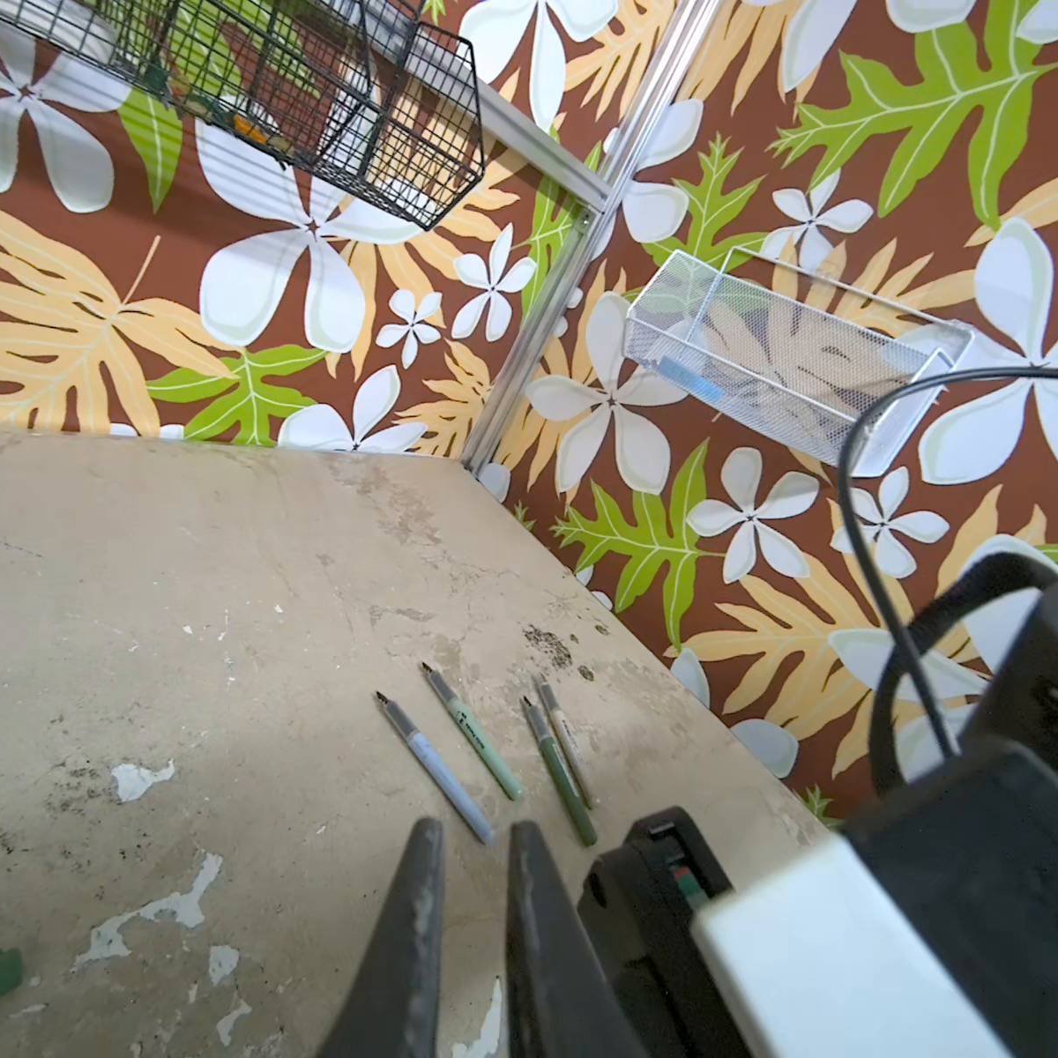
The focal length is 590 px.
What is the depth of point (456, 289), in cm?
74.0
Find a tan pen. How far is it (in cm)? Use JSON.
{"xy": [545, 692], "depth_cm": 53.0}
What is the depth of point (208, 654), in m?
0.398
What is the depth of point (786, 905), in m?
0.069
